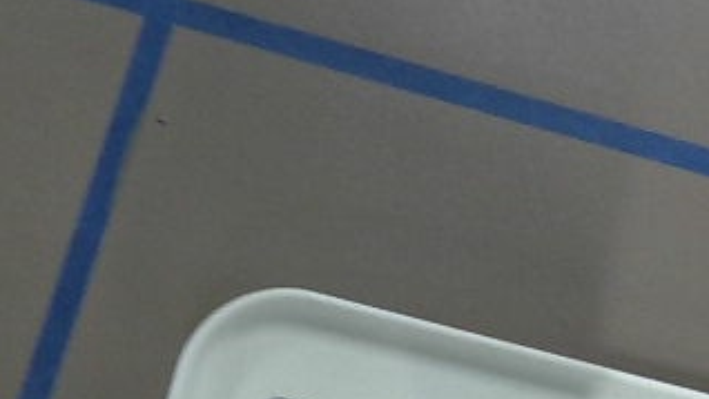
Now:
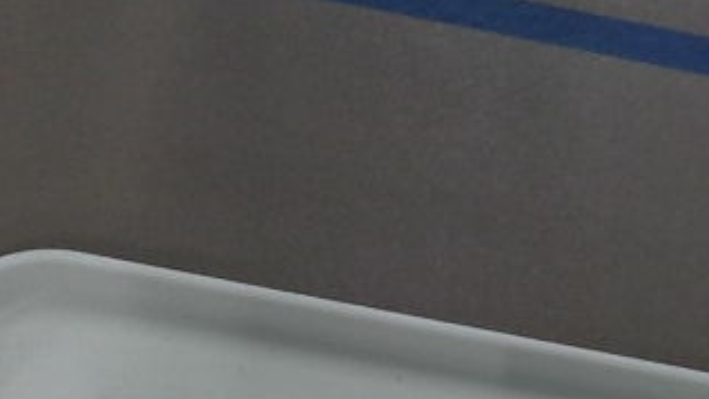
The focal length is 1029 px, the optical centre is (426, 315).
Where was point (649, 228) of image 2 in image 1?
[694, 293]
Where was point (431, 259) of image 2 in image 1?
[543, 305]
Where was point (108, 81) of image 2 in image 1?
[322, 161]
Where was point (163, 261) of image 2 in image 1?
[358, 295]
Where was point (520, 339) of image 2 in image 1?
[603, 367]
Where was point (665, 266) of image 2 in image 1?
[703, 320]
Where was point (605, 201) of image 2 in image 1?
[665, 272]
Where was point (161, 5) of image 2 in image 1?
[362, 107]
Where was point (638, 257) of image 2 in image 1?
[685, 313]
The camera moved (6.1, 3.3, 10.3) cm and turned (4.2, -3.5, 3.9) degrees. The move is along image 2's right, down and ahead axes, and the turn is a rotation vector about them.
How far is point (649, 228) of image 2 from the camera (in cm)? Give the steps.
In image 1: (694, 293)
Lens distortion: small
Corrected for the turn = (694, 293) rotated by (-4.2, 3.5, -3.9) degrees = (763, 348)
Parallax in y = 348 − 228 = 120 px
Pixels from centre = 348 − 315 = 33 px
Depth = (focal length × move down − pixels from centre × move ahead) ÷ parallax = (1029 × 3.3 − 33 × 10.3) ÷ 120 = (3395.7 − 339.9) ÷ 120 = 3055.8 ÷ 120 = 25.5 cm
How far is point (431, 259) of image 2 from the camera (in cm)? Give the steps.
In image 1: (543, 305)
Lens distortion: small
Corrected for the turn = (543, 305) rotated by (-4.2, 3.5, -3.9) degrees = (609, 371)
Parallax in x = 609 − 431 = 178 px
Pixels from centre = 609 − 426 = 183 px
Depth = (focal length × move right − pixels from centre × move ahead) ÷ parallax = (1029 × 6.1 − 183 × 10.3) ÷ 178 = (6276.9 − 1884.9) ÷ 178 = 4392 ÷ 178 = 24.7 cm
